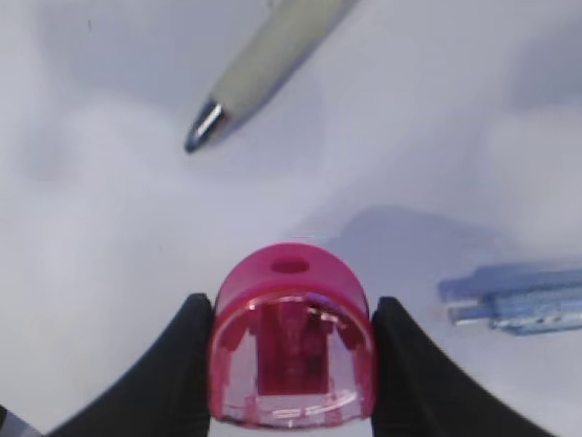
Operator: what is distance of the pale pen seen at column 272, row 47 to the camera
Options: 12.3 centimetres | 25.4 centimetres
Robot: 12.3 centimetres
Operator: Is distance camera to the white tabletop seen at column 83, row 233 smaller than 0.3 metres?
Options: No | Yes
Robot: Yes
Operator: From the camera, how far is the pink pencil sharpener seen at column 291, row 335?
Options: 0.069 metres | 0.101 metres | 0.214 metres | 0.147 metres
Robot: 0.101 metres
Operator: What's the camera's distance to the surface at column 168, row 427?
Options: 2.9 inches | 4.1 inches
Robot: 2.9 inches
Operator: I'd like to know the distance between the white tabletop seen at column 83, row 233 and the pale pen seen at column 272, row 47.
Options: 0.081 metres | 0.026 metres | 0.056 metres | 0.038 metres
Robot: 0.081 metres
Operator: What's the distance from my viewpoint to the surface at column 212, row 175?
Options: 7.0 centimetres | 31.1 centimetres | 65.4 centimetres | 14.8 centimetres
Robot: 14.8 centimetres
